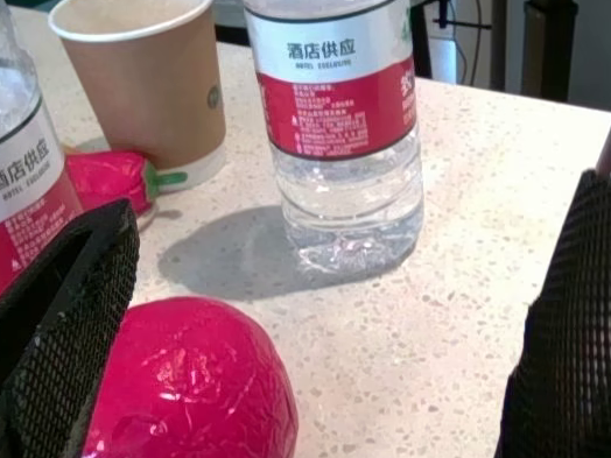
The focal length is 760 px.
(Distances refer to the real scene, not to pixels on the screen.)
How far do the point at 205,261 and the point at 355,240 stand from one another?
7.5 centimetres

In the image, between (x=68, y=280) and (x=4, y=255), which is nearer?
(x=68, y=280)

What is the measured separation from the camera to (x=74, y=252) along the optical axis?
4.48 inches

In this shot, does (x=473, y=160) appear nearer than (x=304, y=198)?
No

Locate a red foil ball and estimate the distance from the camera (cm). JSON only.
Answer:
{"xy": [187, 430], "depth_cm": 20.4}

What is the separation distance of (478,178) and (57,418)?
0.32 meters

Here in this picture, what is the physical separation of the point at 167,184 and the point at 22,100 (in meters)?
0.15

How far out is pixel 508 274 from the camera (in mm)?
327

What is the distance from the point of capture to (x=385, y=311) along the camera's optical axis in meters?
0.32

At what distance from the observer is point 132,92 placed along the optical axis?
37.3 cm

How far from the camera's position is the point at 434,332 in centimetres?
30.6

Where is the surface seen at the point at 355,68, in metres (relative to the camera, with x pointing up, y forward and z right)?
(0.059, 0.280, 0.019)

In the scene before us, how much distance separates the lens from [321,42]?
0.27m

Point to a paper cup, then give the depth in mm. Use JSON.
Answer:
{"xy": [146, 63], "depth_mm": 363}

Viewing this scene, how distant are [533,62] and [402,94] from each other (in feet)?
3.58

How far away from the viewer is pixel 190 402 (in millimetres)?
206

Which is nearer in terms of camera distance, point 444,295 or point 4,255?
point 4,255

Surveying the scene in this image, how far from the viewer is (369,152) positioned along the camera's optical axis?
302 mm

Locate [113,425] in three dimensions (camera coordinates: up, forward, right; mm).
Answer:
(-53, 204, -51)
